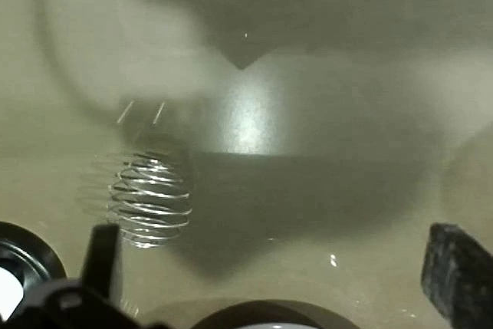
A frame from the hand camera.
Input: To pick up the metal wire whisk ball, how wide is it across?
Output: Approximately 2.1 in.
